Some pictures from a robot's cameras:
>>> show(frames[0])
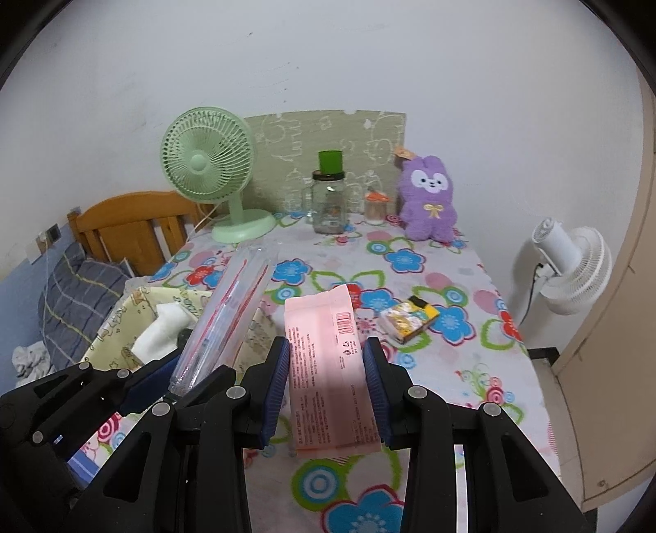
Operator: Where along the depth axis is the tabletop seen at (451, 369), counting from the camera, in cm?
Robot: 27.8 centimetres
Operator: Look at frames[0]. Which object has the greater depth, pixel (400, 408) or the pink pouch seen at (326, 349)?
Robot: the pink pouch seen at (326, 349)
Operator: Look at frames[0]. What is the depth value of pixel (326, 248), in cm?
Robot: 52.5 centimetres
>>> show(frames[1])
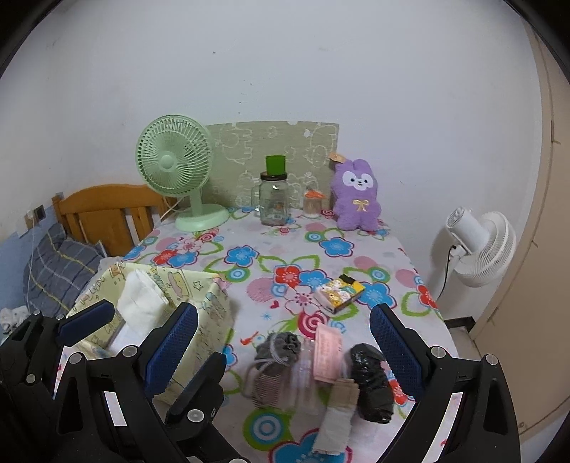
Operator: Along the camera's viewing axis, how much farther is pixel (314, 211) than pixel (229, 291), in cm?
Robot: 26.3 centimetres
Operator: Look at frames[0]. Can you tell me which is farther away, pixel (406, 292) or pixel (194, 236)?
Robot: pixel (194, 236)
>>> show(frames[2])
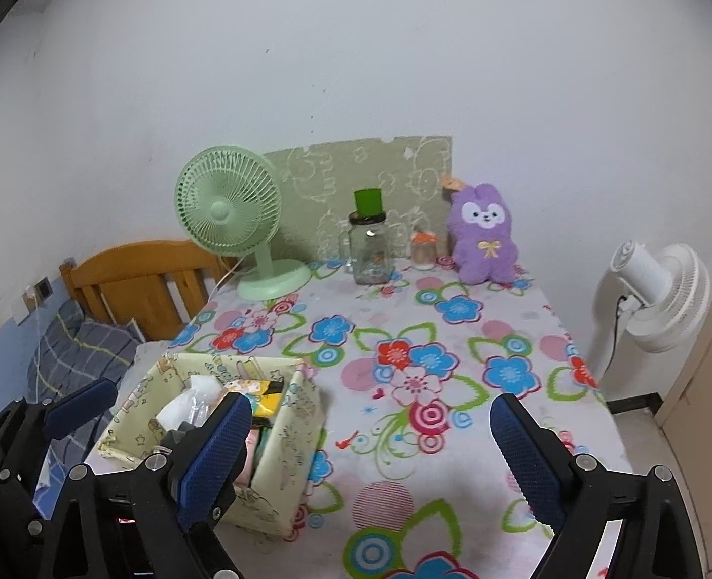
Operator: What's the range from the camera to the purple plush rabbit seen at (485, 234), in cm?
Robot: 56.6 centimetres
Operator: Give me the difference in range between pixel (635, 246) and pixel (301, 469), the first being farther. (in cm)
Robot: 22.2 centimetres
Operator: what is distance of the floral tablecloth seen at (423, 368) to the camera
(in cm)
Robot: 40.5 centimetres
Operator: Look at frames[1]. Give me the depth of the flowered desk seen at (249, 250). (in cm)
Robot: 49.7 centimetres
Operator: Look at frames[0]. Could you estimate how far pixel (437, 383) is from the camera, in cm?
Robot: 26.5 centimetres
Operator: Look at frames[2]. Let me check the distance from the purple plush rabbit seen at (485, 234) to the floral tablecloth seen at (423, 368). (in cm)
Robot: 31.3 centimetres
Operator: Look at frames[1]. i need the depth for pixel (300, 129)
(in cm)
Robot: 59.6 centimetres
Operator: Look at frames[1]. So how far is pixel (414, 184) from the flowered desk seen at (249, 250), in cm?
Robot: 58.8 centimetres
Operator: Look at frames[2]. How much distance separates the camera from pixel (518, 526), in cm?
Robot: 19.2 centimetres
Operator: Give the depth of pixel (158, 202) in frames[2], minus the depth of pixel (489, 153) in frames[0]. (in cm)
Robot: 24.1 centimetres
